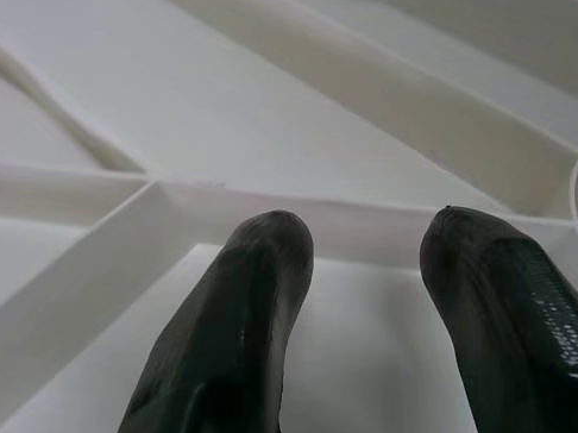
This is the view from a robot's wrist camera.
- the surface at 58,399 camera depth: 118 mm
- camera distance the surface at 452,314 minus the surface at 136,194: -56 mm
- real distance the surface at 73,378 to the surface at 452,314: 91 mm
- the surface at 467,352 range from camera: 75 mm
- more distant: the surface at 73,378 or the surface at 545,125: the surface at 545,125
